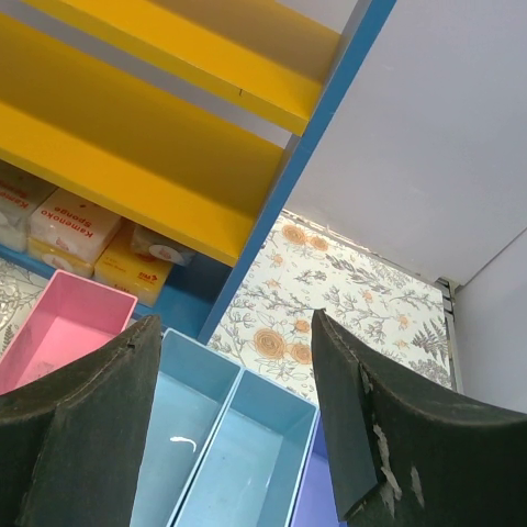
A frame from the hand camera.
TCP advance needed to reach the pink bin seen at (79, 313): 5.8 inches
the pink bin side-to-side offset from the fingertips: 5.9 inches to the left
